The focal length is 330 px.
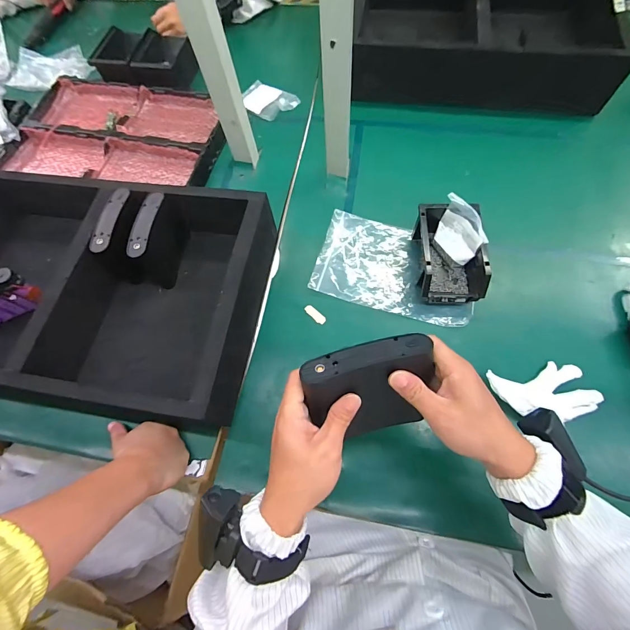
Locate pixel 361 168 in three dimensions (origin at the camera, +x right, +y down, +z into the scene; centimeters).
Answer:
(10.0, -31.3, 69.7)

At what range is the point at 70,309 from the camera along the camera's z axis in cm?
50.2

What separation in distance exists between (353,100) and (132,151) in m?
0.556

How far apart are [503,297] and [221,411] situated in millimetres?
525

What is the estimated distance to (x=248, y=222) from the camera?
0.504 metres

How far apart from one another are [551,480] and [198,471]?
43.8cm

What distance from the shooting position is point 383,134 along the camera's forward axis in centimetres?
72.9

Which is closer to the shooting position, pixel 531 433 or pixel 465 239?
pixel 531 433

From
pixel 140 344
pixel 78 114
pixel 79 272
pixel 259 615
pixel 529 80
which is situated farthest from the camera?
pixel 78 114

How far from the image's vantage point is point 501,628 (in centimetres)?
30.1

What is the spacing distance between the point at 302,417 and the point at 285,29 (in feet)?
4.064

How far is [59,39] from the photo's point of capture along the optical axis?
0.953m

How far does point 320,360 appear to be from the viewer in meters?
0.310

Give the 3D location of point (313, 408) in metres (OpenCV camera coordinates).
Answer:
(-0.001, 0.091, 0.320)

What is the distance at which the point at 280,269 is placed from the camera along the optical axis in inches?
23.70

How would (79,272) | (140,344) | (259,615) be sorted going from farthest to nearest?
(140,344) → (79,272) → (259,615)

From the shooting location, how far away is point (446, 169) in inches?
26.36

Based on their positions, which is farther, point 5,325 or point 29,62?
point 29,62

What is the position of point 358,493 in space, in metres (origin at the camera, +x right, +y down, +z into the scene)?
(0.063, 0.255, 0.468)

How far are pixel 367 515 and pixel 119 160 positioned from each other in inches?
33.87

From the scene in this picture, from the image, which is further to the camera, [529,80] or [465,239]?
[529,80]

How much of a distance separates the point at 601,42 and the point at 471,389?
128.4cm

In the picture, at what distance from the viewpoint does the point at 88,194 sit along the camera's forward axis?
23.20 inches
